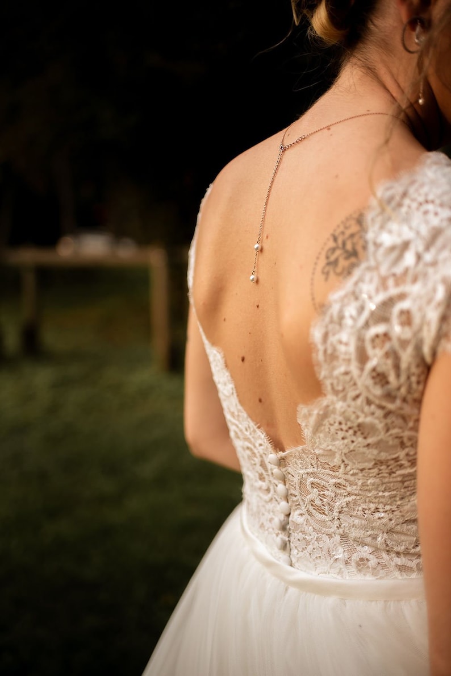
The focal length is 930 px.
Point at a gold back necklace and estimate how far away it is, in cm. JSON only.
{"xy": [276, 168], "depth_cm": 82.6}
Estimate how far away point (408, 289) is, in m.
0.698
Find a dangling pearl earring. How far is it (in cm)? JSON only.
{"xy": [419, 44], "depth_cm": 77.9}
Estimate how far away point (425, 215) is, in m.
0.704
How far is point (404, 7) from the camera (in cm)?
76.9
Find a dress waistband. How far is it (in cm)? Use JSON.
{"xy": [334, 583], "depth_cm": 85.8}
